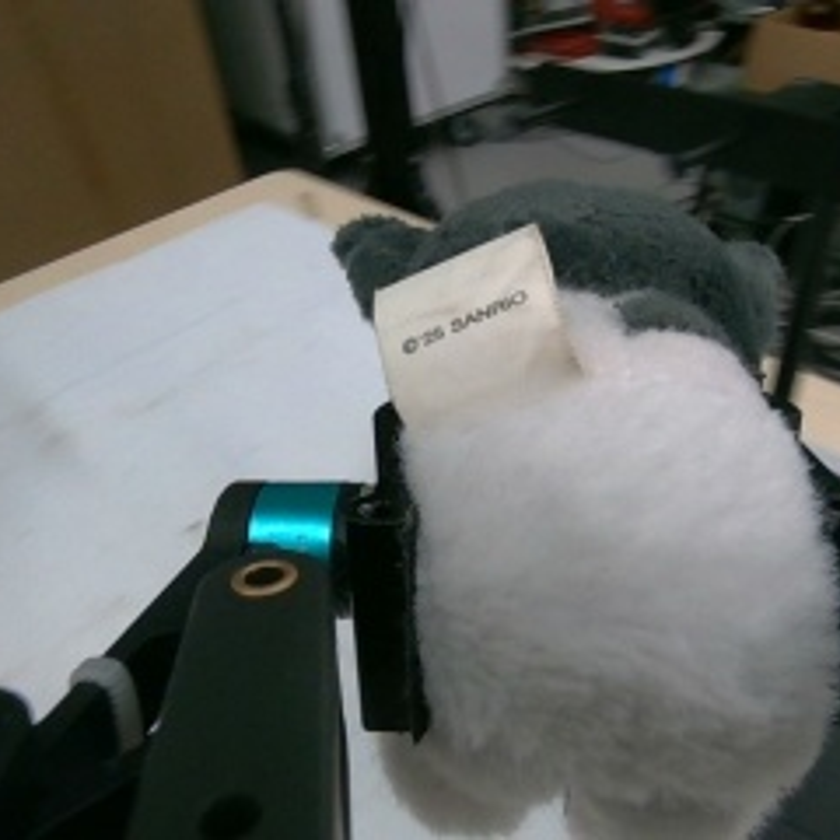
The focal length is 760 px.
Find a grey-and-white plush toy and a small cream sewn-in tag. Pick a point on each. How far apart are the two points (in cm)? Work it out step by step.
Grey-and-white plush toy: pixel (631, 649), depth ≈ 6.8 cm
Small cream sewn-in tag: pixel (470, 334), depth ≈ 8.3 cm
Gap across the image ≈ 3.3 cm
Depth gap = 8.3 - 6.8 = 1.5 cm
Distance = √(gap across the image² + depth gap²) = √(3.3² + 1.5²) = 3.6 cm
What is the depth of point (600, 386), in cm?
7.8
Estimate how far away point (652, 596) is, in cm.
6.9
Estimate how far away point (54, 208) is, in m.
1.753
